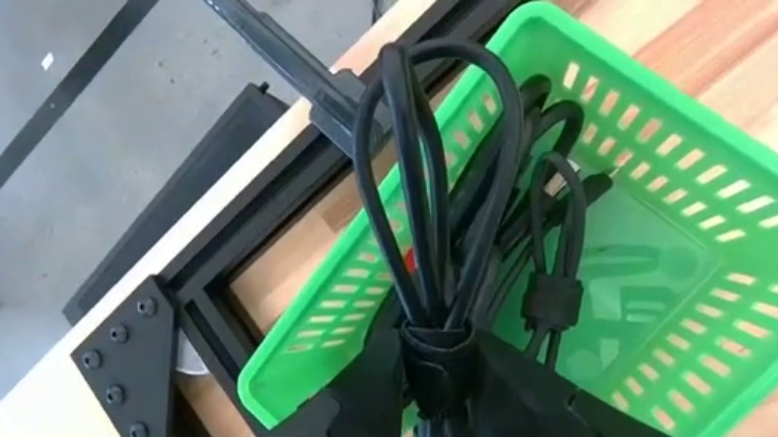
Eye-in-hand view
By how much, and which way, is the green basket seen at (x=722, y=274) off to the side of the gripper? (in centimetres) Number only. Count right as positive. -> 10.4
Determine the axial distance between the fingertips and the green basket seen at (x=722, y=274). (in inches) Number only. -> 2.3
